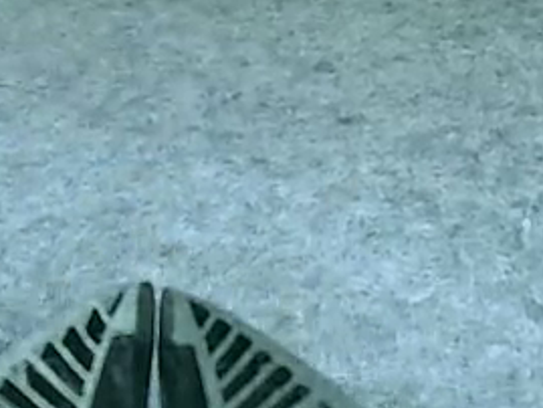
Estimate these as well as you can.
range to the point at (x=202, y=150) (inches) = 11.1
farther from viewpoint the point at (x=210, y=69) vs the point at (x=15, y=320) = point at (x=210, y=69)
the point at (x=45, y=186) range from camera (inches) = 10.9
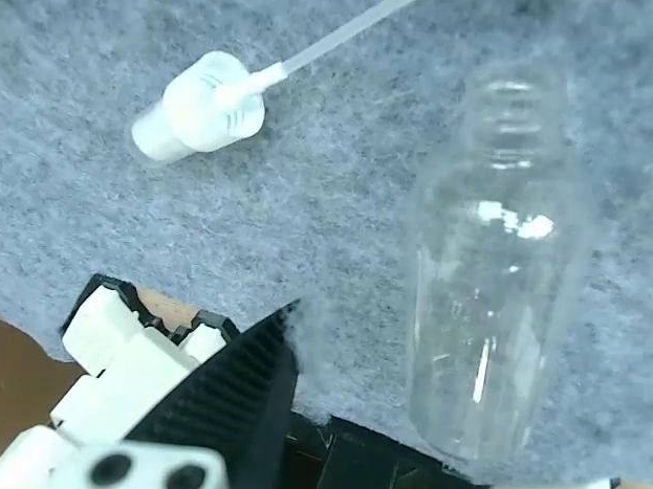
range to the point at (x=203, y=76) (inches) = 4.8
farther from viewpoint the point at (x=566, y=174) vs the point at (x=103, y=109) = point at (x=103, y=109)
the point at (x=430, y=374) range from camera (inches) = 7.3
